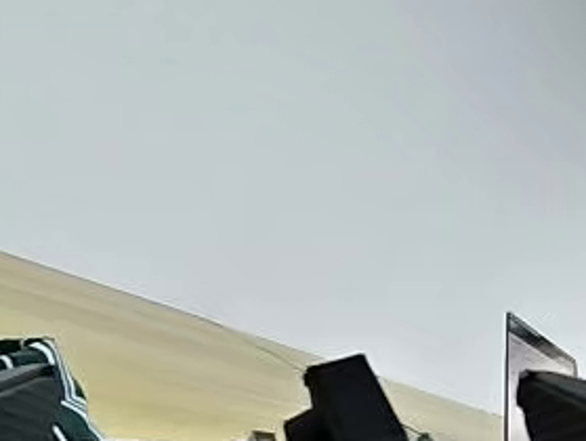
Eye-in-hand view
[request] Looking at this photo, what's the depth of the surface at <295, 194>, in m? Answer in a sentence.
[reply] The range from the camera to the surface at <295, 194> is 0.917 m.
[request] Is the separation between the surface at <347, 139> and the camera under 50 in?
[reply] yep
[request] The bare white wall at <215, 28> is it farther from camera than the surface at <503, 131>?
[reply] nope
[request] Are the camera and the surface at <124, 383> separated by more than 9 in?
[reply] yep
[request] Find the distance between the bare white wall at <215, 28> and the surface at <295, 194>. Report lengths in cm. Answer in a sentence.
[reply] The Euclidean distance from the bare white wall at <215, 28> to the surface at <295, 194> measures 24.5 cm.
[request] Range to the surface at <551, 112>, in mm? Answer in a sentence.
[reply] The surface at <551, 112> has a depth from the camera of 1223 mm.
